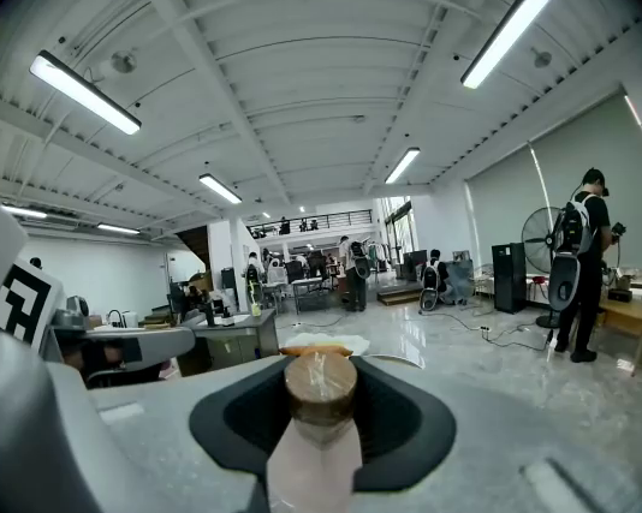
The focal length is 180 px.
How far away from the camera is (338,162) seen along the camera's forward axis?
3034mm

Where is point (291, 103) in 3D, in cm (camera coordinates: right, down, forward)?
(-31.9, -163.3, 161.9)

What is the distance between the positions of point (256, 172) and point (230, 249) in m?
2.808

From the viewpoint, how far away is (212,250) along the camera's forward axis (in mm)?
4525

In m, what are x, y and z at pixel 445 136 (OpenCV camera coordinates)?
(1.931, -1.927, 2.232)

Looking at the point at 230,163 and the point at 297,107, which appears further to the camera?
the point at 230,163

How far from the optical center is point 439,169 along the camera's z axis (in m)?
3.419

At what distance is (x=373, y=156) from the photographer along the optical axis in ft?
9.528

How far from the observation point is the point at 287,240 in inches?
245.36

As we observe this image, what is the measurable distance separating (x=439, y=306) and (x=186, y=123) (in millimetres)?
4616

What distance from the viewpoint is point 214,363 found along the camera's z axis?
1498 mm

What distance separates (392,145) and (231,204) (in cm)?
373.6

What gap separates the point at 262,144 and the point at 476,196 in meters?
4.067

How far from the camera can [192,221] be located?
4.383 m

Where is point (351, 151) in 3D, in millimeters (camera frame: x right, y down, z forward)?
(489, -1712, 2725)

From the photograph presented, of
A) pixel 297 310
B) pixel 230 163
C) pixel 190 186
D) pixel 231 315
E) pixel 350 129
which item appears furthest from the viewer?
pixel 297 310

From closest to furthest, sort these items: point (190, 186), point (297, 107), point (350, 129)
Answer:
1. point (297, 107)
2. point (350, 129)
3. point (190, 186)

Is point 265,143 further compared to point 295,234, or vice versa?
point 295,234

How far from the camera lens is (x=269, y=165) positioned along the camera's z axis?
2.655 metres

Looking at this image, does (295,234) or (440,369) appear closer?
(440,369)

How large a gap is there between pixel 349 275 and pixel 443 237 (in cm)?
275.0

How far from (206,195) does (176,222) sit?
82.05 inches

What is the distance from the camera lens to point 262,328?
1.190m
